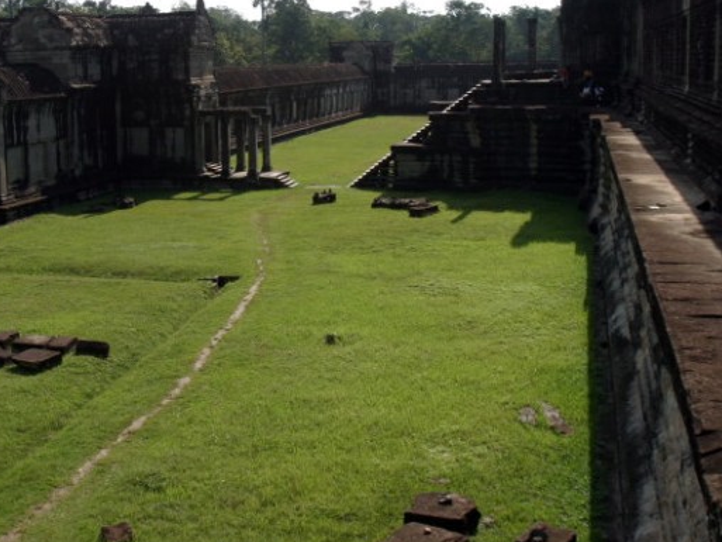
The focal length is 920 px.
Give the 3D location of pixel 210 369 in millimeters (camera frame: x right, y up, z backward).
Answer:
(-1503, -971, -9164)

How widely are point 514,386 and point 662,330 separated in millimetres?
2971

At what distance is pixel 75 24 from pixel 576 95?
555 inches

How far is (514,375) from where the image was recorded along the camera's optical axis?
868 cm

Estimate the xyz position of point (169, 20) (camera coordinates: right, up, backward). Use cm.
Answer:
(-509, 666, -2371)

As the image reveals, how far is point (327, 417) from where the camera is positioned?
305 inches

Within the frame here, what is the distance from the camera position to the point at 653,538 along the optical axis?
15.6 ft

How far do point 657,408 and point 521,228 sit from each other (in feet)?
37.7

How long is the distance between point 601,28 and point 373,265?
18.6 m

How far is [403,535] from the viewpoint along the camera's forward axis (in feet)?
18.1

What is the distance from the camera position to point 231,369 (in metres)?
9.11

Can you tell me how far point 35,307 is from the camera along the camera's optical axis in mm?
12054

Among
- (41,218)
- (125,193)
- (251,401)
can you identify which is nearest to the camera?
(251,401)

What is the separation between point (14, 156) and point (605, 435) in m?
16.4

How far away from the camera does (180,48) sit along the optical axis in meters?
23.8

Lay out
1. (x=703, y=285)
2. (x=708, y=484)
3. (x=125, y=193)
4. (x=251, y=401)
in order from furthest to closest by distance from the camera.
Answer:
1. (x=125, y=193)
2. (x=251, y=401)
3. (x=703, y=285)
4. (x=708, y=484)

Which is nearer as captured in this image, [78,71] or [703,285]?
[703,285]

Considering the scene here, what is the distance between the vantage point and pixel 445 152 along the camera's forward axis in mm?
22348

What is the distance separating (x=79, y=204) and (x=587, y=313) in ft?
48.3

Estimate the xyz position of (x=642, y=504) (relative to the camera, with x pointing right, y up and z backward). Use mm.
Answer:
(1547, -1279, -5350)

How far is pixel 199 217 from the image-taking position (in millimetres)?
19742

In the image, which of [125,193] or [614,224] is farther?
[125,193]

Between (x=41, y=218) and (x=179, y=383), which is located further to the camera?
(x=41, y=218)
